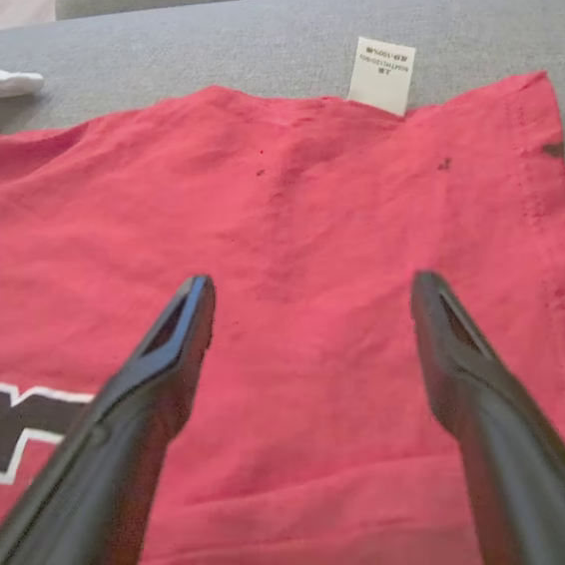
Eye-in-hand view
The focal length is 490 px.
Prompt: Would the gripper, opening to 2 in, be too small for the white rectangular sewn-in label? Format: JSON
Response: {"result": false}

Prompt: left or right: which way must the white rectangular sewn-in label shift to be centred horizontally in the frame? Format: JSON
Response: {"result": "left"}

